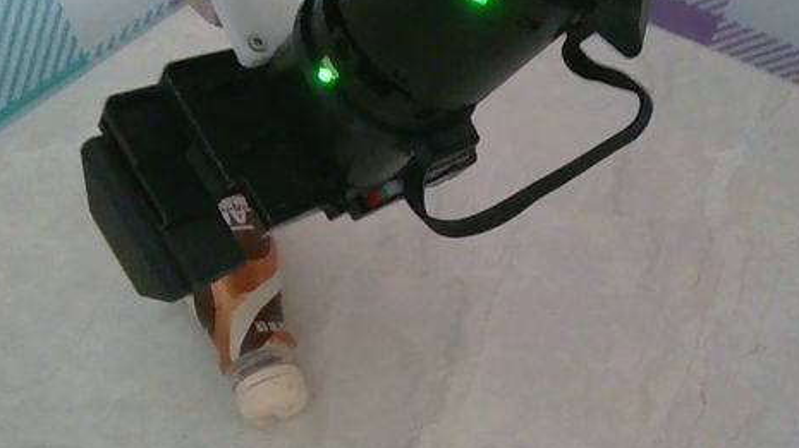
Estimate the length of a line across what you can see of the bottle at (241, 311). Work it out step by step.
True size ≈ 4.0 cm
Edge pixels: (200, 320), (281, 303)
Apparent size = √((281 - 200)² + (320 - 303)²) = 83 px
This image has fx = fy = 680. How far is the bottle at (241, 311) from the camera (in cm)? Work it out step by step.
Depth = focal length × true size / apparent size = 680 × 4.0 / 83 = 32.8 cm
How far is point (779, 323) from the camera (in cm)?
40.4
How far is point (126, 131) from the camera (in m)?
0.21
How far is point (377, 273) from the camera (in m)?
0.40
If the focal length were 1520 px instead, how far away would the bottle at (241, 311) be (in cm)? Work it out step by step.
Depth = focal length × true size / apparent size = 1520 × 4.0 / 83 = 73.3 cm
